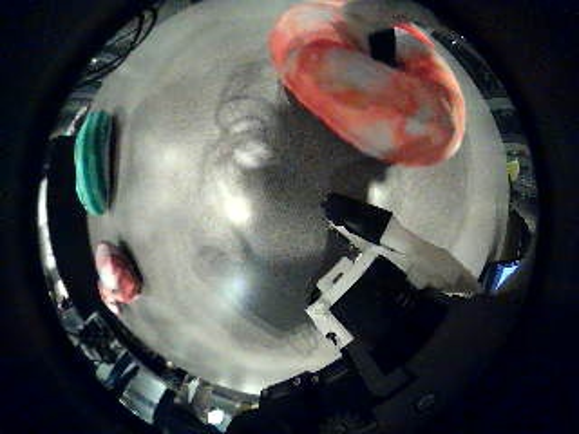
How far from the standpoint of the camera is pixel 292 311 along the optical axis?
0.08m

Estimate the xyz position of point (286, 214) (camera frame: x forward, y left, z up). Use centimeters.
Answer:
(6.9, 0.0, 0.0)

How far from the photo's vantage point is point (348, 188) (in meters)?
0.07

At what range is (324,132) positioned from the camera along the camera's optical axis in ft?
0.21

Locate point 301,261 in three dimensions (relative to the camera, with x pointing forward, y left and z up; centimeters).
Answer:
(7.2, -0.8, -2.6)

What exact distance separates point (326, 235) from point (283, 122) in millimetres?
65

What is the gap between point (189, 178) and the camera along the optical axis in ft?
0.22

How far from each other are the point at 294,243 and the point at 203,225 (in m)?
0.05

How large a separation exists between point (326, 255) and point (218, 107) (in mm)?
106

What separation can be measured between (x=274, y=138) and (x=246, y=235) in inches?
2.10

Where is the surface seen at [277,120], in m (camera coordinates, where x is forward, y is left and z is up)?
(0.063, 0.005, 0.050)

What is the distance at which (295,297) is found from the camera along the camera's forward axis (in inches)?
3.00

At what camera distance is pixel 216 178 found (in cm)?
6.6

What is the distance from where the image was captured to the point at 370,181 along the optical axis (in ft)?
0.22

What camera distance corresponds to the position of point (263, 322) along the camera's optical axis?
8.0 centimetres

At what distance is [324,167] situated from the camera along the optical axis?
0.07m

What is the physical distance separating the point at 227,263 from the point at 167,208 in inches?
2.08

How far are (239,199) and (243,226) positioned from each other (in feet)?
0.05
